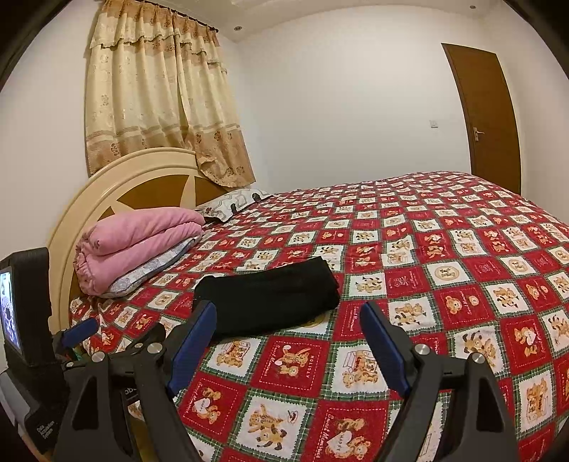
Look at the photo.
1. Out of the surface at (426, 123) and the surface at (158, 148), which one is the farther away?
surface at (426, 123)
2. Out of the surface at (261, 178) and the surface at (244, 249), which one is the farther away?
surface at (261, 178)
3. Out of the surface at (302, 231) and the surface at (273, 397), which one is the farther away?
surface at (302, 231)
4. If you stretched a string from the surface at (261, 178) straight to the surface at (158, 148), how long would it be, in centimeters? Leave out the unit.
137.3
